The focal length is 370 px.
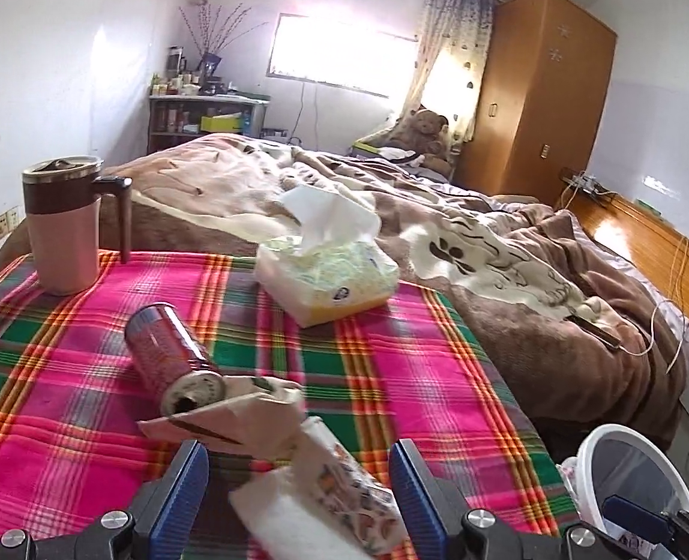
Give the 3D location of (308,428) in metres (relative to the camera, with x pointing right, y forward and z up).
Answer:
(-0.018, 0.182, -0.078)

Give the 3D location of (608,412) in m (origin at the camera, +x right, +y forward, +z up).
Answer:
(0.645, 0.677, -0.271)

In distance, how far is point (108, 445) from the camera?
0.183m

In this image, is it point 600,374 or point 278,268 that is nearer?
point 278,268

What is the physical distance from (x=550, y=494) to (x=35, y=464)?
0.386 meters

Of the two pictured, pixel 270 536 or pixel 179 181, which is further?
pixel 179 181

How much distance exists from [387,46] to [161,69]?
1.543 meters

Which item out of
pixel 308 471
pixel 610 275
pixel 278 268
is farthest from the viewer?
pixel 610 275

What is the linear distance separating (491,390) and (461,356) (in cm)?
5.1

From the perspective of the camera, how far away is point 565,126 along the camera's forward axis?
179.5 cm

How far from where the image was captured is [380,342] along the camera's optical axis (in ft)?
1.183

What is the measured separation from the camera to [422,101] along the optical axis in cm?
240.5

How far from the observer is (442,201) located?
138.5cm

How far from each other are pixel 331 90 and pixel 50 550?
281.0cm

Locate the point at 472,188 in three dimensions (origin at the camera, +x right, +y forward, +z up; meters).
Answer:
(0.866, 2.354, 0.639)

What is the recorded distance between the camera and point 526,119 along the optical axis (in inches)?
70.83

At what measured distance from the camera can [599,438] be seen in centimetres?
30.9

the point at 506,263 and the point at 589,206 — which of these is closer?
the point at 506,263

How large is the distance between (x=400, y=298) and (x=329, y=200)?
0.157 m

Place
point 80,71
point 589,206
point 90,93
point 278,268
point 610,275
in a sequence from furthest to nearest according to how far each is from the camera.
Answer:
1. point 589,206
2. point 90,93
3. point 80,71
4. point 610,275
5. point 278,268

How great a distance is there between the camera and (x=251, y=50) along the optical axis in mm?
2247

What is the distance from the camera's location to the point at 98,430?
19.0cm

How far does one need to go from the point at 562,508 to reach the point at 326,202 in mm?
357
